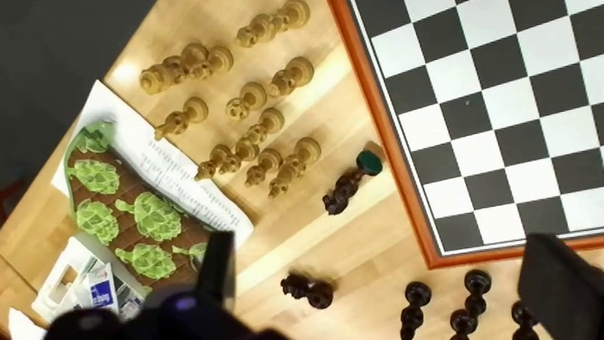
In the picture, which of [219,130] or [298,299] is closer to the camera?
[219,130]

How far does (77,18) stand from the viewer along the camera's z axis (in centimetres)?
174.3

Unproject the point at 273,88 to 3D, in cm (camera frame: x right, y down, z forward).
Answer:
(-2.7, -7.6, 49.4)

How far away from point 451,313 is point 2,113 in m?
2.02

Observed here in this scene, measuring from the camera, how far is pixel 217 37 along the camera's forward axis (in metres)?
0.57

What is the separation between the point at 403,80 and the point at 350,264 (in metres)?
0.24

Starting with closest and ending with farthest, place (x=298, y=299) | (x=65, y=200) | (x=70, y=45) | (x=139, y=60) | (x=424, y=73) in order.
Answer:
(x=424, y=73), (x=139, y=60), (x=298, y=299), (x=65, y=200), (x=70, y=45)

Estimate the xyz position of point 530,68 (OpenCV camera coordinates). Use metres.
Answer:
(0.196, -0.087, 0.461)

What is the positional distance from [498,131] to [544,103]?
0.04 meters

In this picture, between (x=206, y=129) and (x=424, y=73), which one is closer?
(x=424, y=73)

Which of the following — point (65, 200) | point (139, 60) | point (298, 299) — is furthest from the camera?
point (65, 200)

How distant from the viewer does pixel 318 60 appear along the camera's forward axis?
0.54 metres

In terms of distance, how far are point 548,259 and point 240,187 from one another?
1.718 ft

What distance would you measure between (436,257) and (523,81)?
208 mm

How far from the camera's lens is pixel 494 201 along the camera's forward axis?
1.712 feet

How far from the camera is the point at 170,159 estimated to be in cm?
66.7

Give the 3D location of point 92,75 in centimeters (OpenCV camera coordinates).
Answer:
(-73.2, -32.8, 181.9)

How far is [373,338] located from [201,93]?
15.10 inches

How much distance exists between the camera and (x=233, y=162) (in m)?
0.58

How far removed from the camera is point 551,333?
144mm

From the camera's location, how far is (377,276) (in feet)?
2.08

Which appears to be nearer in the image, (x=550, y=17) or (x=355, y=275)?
(x=550, y=17)

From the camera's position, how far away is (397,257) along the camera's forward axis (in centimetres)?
61.3
